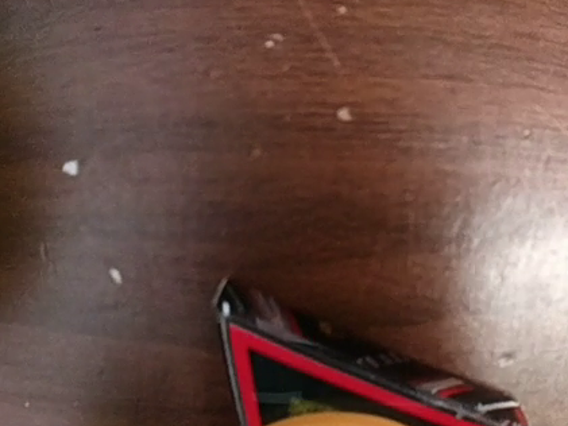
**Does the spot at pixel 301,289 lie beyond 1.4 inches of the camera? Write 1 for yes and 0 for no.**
1

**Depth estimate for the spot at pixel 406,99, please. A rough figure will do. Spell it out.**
three inches

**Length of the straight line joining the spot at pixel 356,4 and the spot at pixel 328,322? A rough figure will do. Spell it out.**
two inches

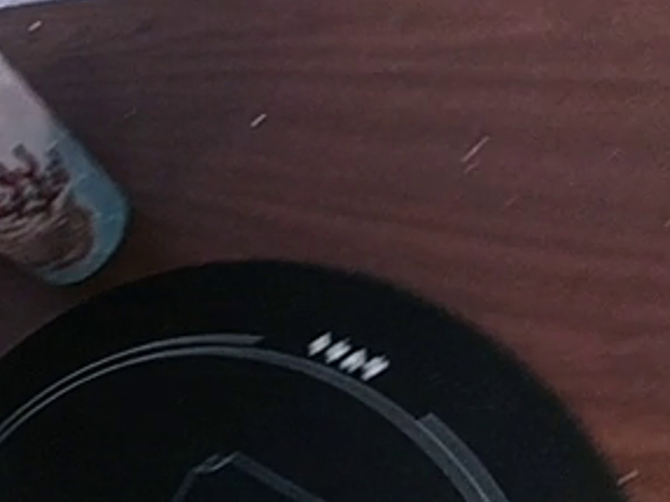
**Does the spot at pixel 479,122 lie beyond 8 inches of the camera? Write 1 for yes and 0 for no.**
1

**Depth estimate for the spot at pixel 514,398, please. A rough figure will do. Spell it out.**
thirteen inches

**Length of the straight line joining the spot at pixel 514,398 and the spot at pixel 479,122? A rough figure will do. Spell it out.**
six inches

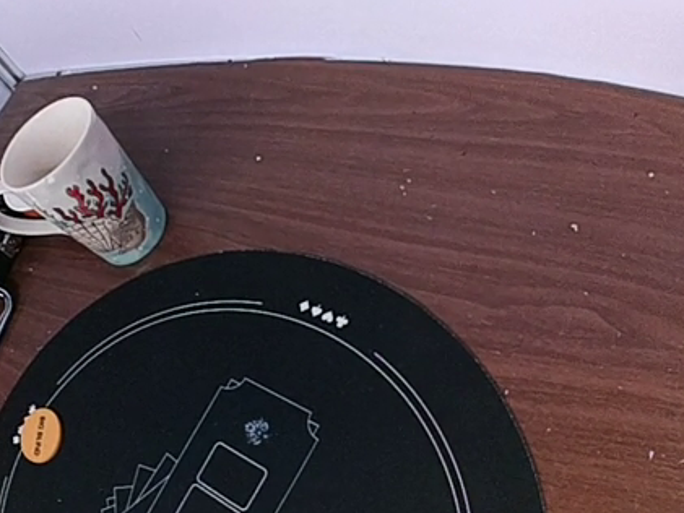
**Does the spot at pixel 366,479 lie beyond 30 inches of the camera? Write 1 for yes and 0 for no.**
0

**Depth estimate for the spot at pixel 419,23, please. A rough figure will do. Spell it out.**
nineteen inches

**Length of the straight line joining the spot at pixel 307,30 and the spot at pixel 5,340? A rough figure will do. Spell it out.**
seventeen inches

